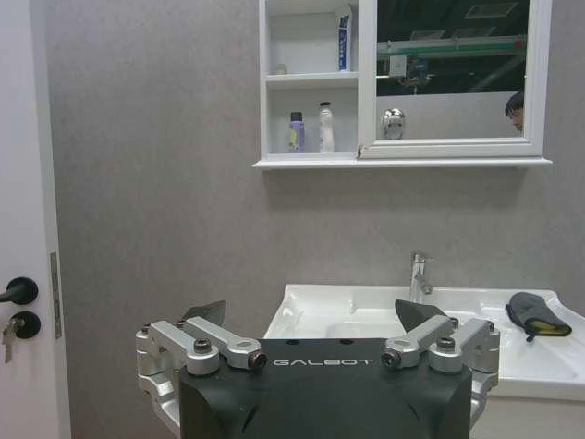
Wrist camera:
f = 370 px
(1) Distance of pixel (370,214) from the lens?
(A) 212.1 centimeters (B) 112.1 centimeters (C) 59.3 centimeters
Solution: B
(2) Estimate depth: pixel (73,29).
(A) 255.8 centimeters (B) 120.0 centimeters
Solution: B
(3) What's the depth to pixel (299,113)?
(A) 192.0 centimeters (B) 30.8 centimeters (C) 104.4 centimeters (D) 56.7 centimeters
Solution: C
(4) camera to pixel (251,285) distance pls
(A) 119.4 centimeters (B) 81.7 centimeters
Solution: A
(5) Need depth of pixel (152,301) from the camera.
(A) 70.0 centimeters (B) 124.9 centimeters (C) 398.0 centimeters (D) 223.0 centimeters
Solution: B
